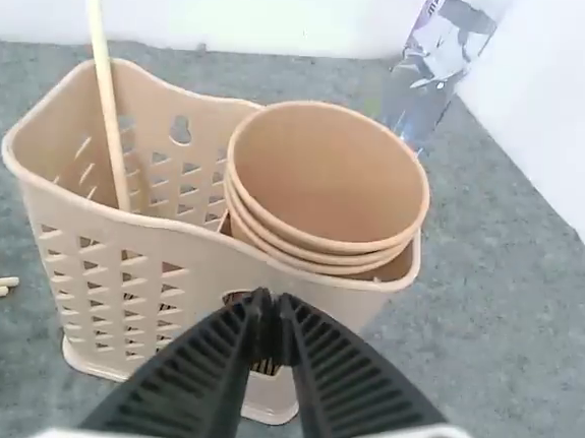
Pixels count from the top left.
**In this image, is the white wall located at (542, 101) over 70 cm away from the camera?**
No.

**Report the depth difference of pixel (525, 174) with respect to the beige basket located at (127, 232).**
Pixel (525, 174) sits 37.4 cm further back.

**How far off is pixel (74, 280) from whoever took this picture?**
The camera is 20.5 cm from pixel (74, 280).

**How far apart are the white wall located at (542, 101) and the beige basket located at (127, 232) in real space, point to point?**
About 51.4 cm.

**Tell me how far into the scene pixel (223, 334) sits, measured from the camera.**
11.2 cm from the camera.

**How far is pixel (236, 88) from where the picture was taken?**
Its depth is about 47.0 cm.

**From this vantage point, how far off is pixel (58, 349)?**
Estimated at 26.6 cm.

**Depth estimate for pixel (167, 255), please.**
It's 17.7 cm away.

